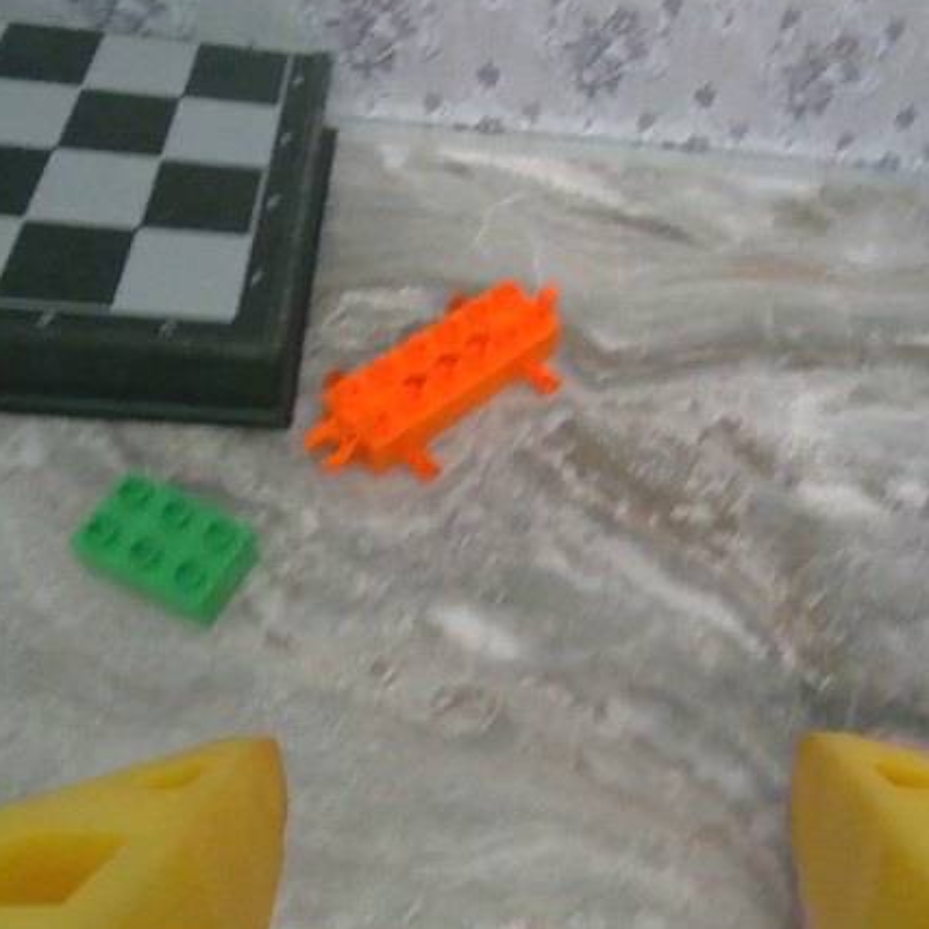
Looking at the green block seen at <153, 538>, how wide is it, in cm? 3.3 cm.
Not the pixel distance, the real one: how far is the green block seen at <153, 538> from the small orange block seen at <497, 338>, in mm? 144 mm.
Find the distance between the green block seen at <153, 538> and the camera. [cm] 26.8 cm.
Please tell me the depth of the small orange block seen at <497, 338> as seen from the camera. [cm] 33.2 cm.
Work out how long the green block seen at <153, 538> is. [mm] 51 mm.
